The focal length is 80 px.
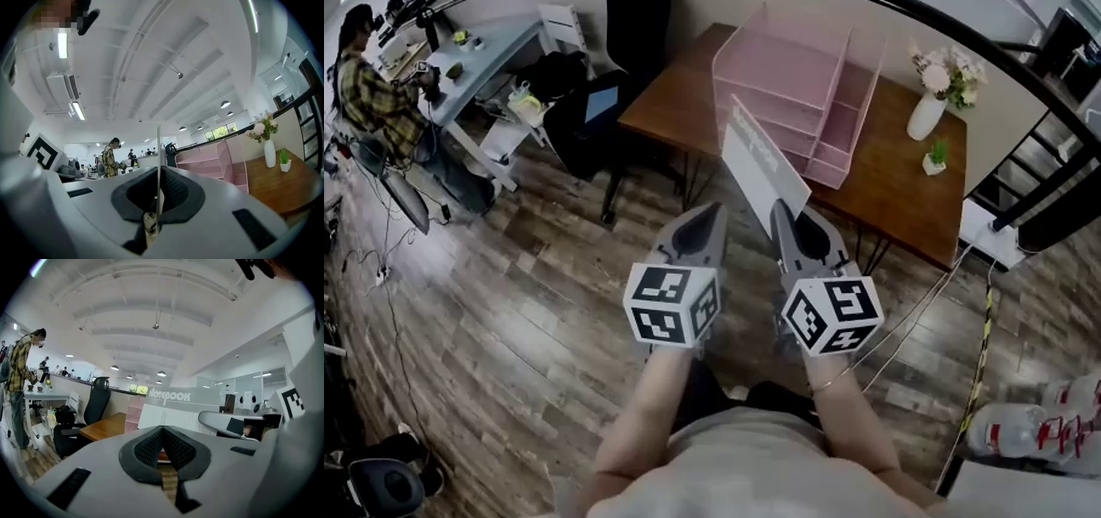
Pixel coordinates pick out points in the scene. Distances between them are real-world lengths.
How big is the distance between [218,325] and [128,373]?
22.547ft

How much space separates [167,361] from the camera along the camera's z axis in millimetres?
5026

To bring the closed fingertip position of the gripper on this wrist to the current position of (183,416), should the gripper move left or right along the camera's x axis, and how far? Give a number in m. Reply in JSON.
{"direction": "right", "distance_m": 0.037}

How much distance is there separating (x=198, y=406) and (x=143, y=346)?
465.7cm

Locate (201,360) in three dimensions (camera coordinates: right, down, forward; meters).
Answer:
(1.351, -0.983, 2.392)

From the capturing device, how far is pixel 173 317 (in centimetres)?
186.4

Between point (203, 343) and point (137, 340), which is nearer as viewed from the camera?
point (203, 343)

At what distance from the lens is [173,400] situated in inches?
7.40

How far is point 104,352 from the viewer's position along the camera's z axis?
4116 millimetres

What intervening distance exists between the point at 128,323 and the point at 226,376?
5.116 metres

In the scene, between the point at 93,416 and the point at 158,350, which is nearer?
the point at 93,416

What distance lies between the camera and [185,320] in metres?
2.066

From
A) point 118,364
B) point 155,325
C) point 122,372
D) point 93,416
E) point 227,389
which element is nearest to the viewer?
point 93,416

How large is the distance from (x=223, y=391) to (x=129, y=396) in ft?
13.762

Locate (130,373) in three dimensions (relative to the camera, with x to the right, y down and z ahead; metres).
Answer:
(-2.895, -1.381, 6.583)

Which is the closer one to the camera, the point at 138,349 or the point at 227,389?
the point at 227,389

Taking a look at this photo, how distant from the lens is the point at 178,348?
12.248 feet

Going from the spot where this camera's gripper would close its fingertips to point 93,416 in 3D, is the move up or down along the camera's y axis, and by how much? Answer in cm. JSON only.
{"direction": "down", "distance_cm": 25.3}

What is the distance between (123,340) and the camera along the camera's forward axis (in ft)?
11.582

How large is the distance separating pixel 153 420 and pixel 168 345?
4.205 meters

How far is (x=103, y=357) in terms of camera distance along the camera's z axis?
13.858 ft

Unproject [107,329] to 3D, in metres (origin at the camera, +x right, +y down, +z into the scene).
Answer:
(-2.776, -2.912, 2.754)

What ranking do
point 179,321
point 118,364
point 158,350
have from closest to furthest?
point 179,321, point 158,350, point 118,364

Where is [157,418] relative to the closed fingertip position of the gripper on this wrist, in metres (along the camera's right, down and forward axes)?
(-0.021, 0.026, 0.080)

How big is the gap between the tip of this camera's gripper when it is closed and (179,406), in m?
0.071

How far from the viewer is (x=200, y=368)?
2.418 m

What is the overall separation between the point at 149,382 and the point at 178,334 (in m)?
4.865
